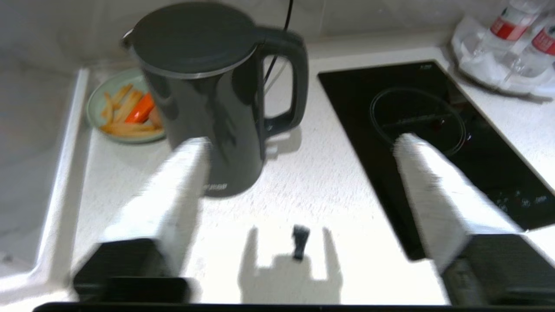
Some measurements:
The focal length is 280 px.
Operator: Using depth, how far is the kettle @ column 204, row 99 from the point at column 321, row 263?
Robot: I get 27.3 centimeters.
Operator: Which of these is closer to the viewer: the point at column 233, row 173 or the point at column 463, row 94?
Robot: The point at column 233, row 173 is the nearer one.
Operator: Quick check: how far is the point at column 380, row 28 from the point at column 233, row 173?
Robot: Looks like 51.6 centimeters.
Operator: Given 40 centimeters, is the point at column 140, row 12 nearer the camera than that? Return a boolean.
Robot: False
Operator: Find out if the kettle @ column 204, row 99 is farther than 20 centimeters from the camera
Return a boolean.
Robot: True
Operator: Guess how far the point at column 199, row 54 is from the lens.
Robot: That's 26.8 centimeters.
